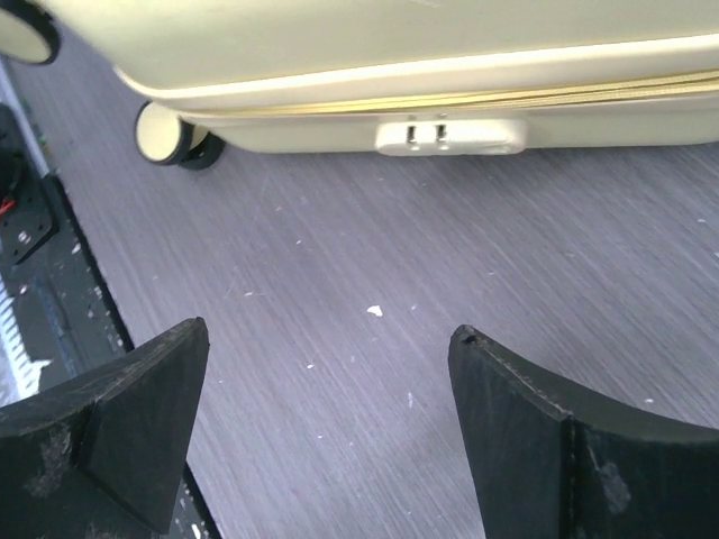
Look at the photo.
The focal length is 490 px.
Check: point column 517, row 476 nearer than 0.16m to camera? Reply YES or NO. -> YES
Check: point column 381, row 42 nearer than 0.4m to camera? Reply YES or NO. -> YES
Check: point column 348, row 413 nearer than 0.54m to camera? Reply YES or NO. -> YES
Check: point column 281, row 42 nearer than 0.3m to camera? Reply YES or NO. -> YES
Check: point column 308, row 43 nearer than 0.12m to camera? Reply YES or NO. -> NO
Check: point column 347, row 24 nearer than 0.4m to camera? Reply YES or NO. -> YES
